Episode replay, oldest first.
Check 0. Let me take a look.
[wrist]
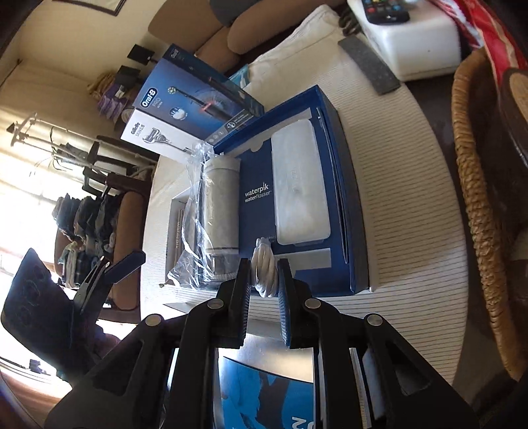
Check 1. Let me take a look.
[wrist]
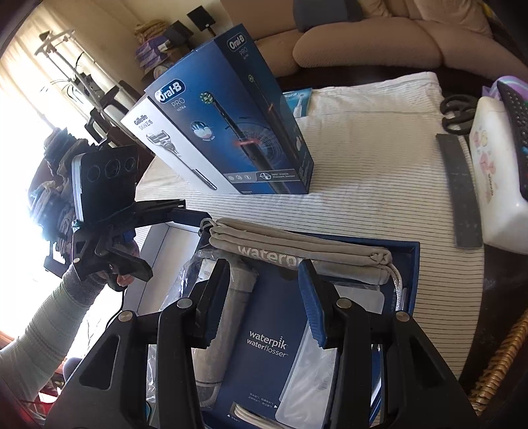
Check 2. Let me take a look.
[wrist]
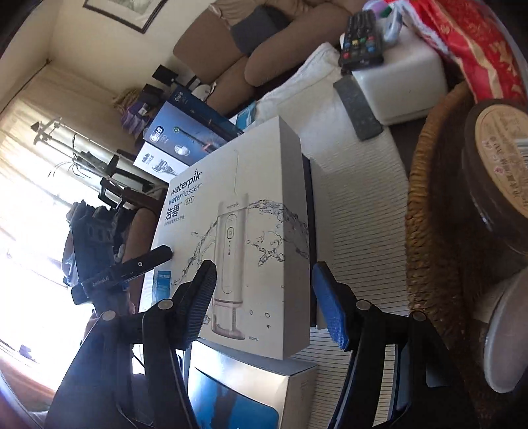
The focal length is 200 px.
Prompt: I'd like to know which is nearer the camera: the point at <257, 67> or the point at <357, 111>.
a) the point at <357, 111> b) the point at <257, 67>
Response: a

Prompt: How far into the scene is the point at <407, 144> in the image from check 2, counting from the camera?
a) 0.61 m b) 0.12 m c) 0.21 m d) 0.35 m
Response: c

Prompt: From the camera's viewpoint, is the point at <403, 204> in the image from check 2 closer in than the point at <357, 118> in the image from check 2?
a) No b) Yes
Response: b

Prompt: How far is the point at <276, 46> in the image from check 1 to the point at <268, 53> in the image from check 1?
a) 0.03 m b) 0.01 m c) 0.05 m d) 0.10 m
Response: c

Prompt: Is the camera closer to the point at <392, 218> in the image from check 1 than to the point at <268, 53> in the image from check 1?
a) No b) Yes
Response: b

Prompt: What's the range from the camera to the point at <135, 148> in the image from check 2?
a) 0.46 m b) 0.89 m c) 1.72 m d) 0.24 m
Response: c

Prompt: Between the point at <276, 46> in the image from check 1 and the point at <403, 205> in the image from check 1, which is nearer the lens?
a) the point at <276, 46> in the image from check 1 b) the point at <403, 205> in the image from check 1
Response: b

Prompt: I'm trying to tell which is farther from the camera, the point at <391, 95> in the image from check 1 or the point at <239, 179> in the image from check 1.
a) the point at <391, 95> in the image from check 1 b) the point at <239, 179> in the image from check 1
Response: a

